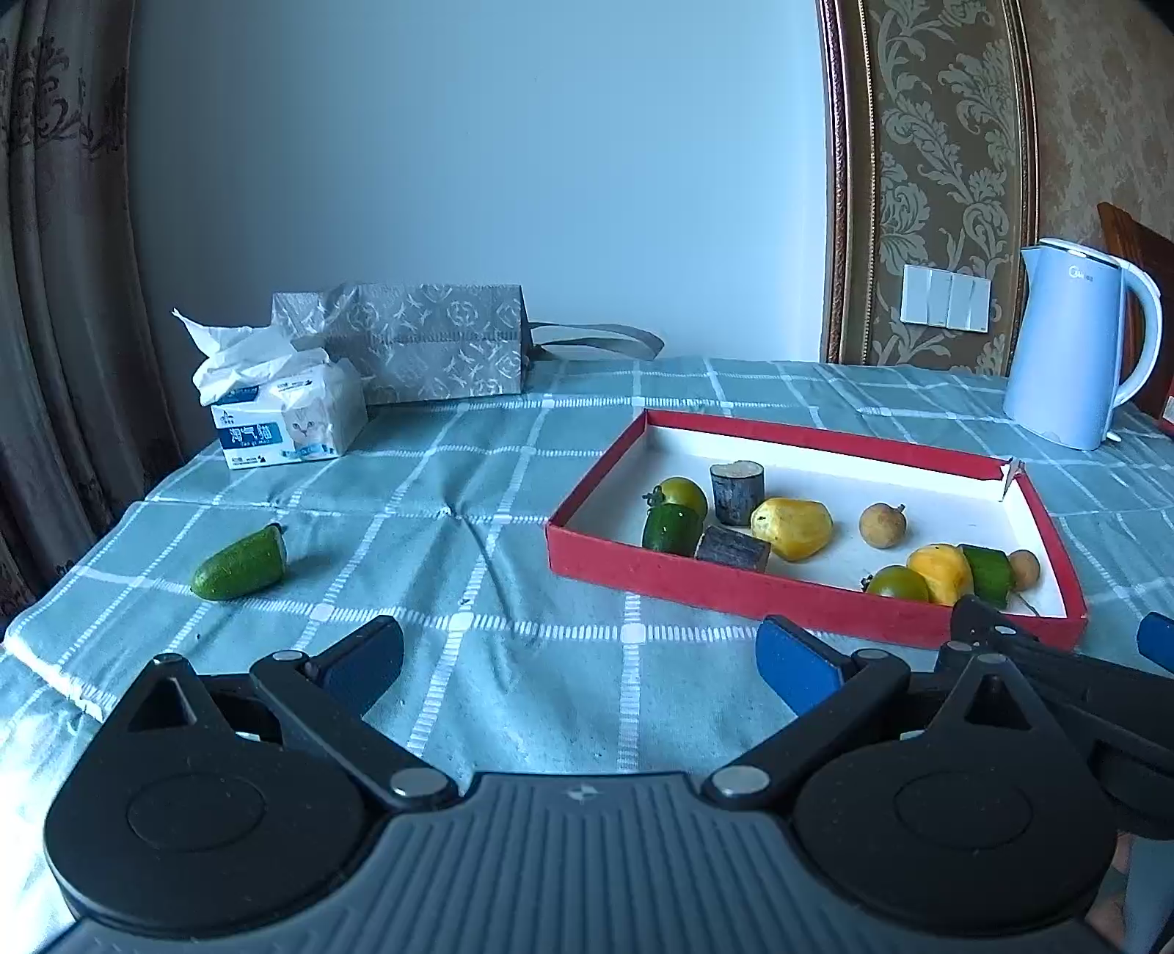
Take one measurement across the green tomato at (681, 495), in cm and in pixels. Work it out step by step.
Real span ~ 3.4 cm
Edge pixels: (653, 488), (706, 502)
Span in the image = sqrt((706 - 653)**2 + (502 - 488)**2) = 55 px
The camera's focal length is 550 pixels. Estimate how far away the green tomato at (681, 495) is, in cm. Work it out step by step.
Depth = focal length * real span / span in the image = 550 * 3.4 / 55 = 34.0 cm
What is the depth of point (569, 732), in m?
0.220
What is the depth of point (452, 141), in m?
0.693
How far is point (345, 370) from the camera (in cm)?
48.9
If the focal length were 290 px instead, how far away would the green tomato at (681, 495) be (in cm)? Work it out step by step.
Depth = focal length * real span / span in the image = 290 * 3.4 / 55 = 17.9 cm
